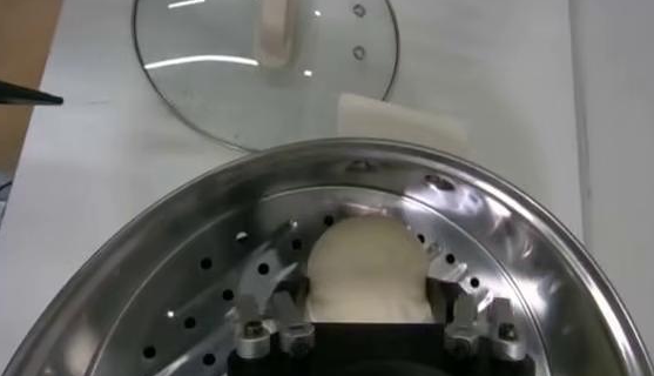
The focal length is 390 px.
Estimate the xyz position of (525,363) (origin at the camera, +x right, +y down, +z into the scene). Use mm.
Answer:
(73, 64, 134)

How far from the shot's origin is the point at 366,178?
25.6 centimetres

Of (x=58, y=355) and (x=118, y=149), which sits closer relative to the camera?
(x=58, y=355)

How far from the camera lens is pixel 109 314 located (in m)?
0.233

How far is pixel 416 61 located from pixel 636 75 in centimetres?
24.6

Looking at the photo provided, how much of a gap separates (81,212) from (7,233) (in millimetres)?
61

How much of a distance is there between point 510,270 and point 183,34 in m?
0.390

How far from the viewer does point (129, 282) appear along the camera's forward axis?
0.774ft

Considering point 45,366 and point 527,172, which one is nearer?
point 45,366

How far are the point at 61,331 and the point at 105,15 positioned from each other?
0.340 metres

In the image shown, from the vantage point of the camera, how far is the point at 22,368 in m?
0.198

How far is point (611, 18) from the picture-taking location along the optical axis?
45.6 cm

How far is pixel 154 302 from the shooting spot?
24.4 centimetres

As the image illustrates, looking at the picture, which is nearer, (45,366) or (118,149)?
(45,366)

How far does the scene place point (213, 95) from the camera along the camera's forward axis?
40.8cm

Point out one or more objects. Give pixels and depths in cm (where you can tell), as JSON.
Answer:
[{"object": "glass lid", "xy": [265, 60]}, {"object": "bun", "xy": [365, 272], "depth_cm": 24.0}]

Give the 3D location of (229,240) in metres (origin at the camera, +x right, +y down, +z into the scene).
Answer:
(-0.063, 0.034, 0.252)

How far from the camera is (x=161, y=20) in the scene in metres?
0.421
